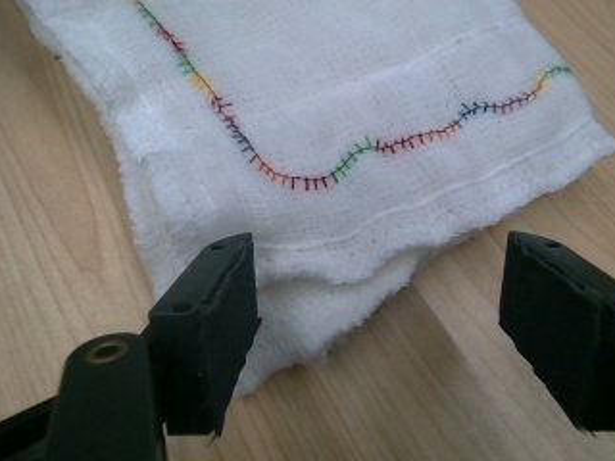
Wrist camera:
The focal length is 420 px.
The spot at (335, 246) vs the spot at (550, 308), which is nearer the lens?
=> The spot at (550, 308)
Am I right that the spot at (2, 283) is closer to the camera than the spot at (54, 97), or not?
=> Yes
For this image, determine the depth of the spot at (268, 344). Answer in inches.
=> About 4.3 inches
Is the spot at (450, 244) in front of the spot at (8, 89), as seen from the camera?
=> Yes
dist the spot at (268, 344) to the spot at (54, 97) in inches?
=> About 4.3 inches
Any idea how far the spot at (8, 89) is from the spot at (450, 244) in inches?
=> About 5.9 inches
I'd like to know the distance between the spot at (2, 283) and the spot at (335, 246). Answer in inches.
=> About 3.6 inches
